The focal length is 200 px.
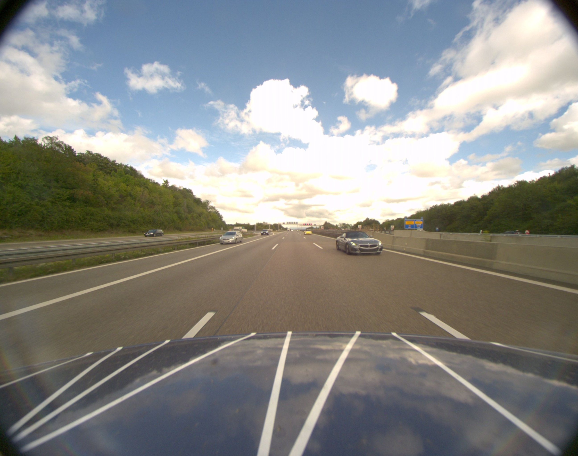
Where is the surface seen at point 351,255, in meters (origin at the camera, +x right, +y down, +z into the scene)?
(3.64, 1.49, 12.12)

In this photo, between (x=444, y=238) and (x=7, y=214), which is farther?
(x=7, y=214)

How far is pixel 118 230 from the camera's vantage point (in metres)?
41.9

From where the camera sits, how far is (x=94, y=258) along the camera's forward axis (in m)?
9.70

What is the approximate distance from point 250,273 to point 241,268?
1244 mm

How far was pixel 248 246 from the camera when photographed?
1996 cm

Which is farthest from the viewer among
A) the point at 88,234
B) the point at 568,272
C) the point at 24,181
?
the point at 88,234

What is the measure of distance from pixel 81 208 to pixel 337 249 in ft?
150

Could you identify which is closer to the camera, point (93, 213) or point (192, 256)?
point (192, 256)

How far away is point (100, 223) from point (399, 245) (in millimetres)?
48093

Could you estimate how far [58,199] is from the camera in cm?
3252

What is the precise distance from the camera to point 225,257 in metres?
12.2

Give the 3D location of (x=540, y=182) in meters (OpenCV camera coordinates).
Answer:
(66.11, -12.48, 53.57)

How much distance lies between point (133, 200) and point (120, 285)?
66646 millimetres

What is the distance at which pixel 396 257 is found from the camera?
10558mm

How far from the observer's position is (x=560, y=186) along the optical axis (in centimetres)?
4778

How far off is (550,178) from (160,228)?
112152 millimetres

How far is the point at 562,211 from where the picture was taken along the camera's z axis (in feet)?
148

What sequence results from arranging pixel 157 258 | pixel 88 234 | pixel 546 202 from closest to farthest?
pixel 157 258 → pixel 88 234 → pixel 546 202

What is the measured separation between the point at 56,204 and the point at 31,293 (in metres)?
39.8

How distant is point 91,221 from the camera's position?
35996 millimetres

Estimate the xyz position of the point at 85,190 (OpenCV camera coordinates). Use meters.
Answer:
(-36.79, -7.06, 36.48)

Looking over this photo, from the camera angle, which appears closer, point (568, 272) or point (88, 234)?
point (568, 272)
